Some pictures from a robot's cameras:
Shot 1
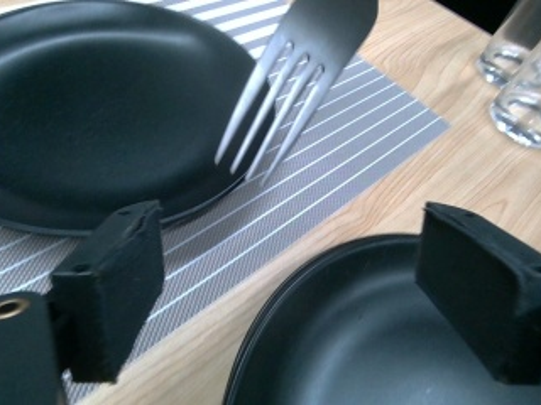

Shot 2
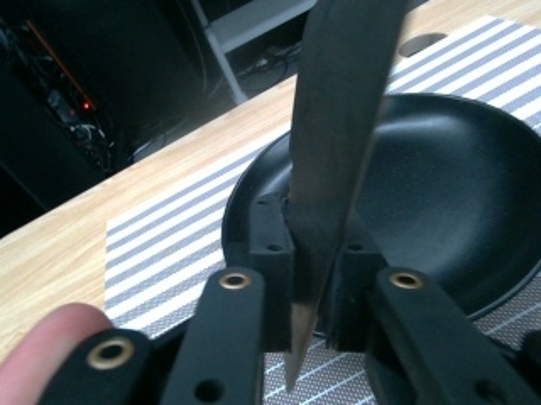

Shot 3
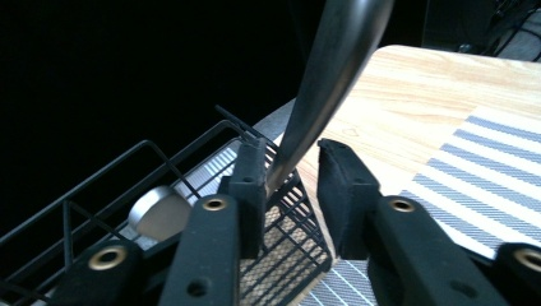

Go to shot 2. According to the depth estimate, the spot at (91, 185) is 141.9 cm from the camera.
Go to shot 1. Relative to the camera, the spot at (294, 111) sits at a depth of 28.5 cm.
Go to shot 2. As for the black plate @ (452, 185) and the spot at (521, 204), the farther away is the black plate @ (452, 185).
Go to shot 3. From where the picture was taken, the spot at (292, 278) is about 22.9 cm away.
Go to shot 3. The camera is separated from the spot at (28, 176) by 76.3 cm.
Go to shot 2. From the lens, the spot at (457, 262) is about 20.7 cm away.
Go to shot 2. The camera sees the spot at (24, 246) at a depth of 41.1 cm.
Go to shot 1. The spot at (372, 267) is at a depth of 18.8 cm.
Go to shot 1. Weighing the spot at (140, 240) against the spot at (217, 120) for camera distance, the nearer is the spot at (140, 240).
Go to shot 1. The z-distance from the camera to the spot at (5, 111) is 22.0 cm.
